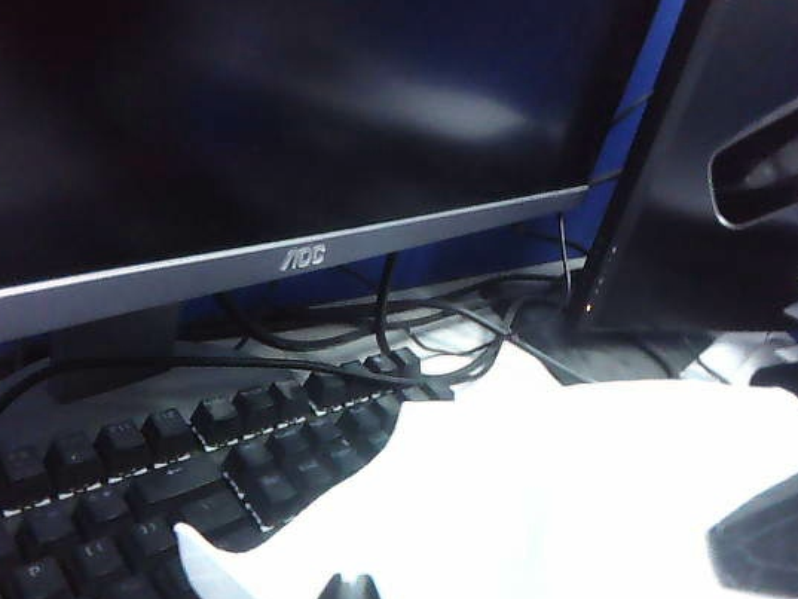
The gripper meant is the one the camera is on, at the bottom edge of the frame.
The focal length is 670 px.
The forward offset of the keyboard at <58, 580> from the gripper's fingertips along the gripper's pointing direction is 9 cm.
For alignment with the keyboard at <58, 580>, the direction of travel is left.
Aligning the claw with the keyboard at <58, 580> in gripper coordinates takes 11 cm to the left and 10 cm down.
